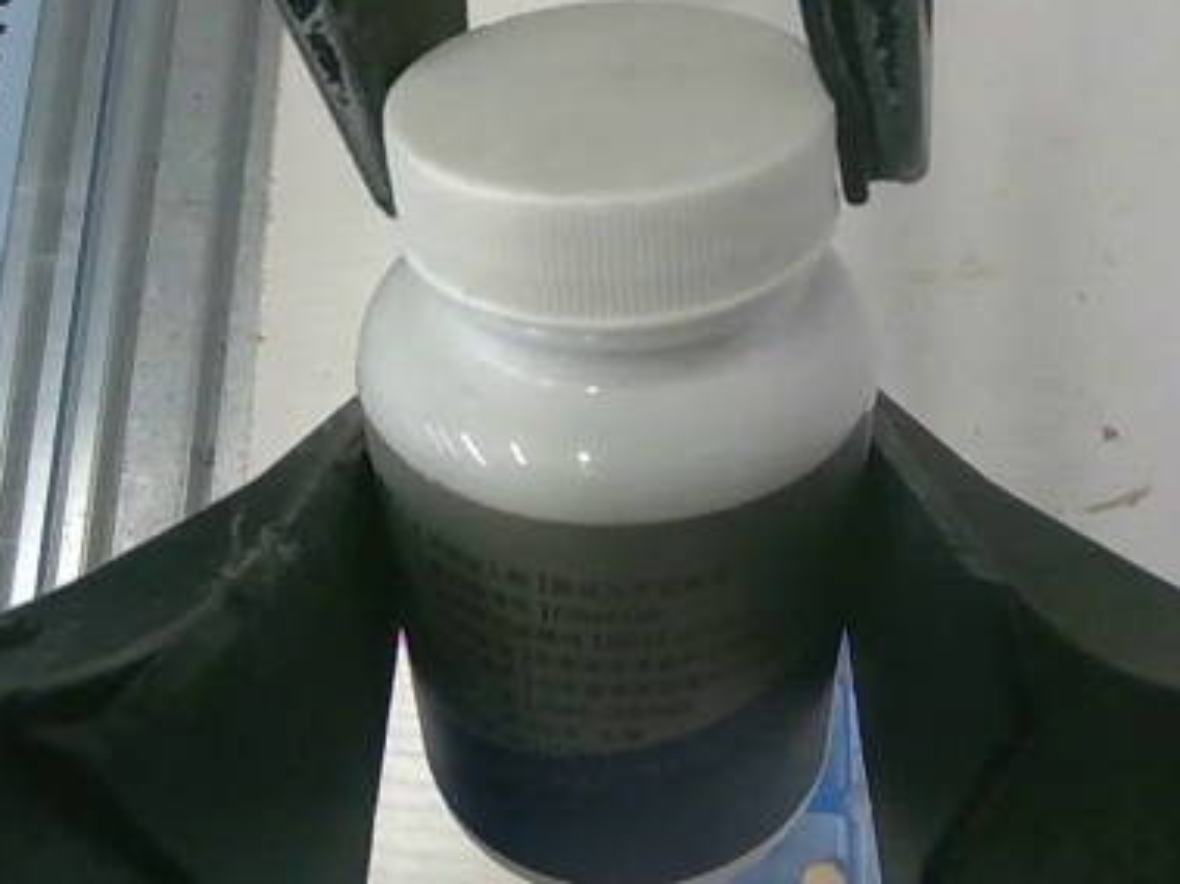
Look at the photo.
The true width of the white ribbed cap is 3.6 centimetres.
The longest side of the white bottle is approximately 8.9 centimetres.
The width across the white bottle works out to 4.4 centimetres.
